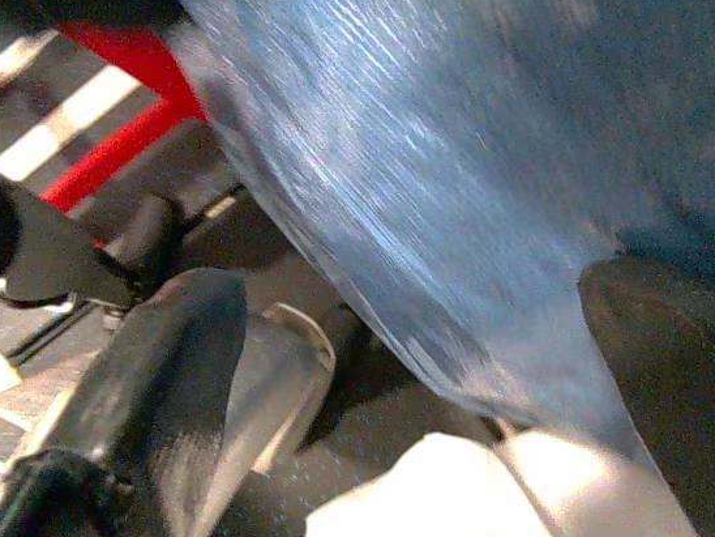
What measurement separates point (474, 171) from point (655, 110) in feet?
0.118

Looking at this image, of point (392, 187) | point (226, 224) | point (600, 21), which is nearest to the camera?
point (600, 21)

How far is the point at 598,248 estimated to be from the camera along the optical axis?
3.99 inches

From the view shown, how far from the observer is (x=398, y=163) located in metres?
0.115

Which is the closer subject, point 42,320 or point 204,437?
point 204,437

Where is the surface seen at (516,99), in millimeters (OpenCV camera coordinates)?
(24, -26, 79)

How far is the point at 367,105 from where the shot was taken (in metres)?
0.105

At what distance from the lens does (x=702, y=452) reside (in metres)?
0.070

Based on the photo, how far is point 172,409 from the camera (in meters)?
0.066

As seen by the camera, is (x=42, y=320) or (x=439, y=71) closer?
(x=439, y=71)

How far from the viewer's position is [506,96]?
3.12 inches

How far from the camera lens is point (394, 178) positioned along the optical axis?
12.1 centimetres

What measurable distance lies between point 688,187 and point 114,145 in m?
0.778

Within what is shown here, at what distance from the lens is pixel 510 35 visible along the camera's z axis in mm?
70

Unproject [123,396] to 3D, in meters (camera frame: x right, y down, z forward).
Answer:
(-0.027, 0.015, 0.063)

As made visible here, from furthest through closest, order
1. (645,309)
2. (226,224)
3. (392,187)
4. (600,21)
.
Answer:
1. (226,224)
2. (392,187)
3. (645,309)
4. (600,21)

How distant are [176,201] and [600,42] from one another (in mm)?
738

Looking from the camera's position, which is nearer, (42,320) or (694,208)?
(694,208)

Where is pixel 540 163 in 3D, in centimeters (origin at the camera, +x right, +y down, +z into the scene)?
(3.1, -1.8, 8.7)

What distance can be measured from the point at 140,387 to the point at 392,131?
0.068 meters

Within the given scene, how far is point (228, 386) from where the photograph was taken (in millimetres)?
86

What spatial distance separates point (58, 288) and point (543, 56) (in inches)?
22.16
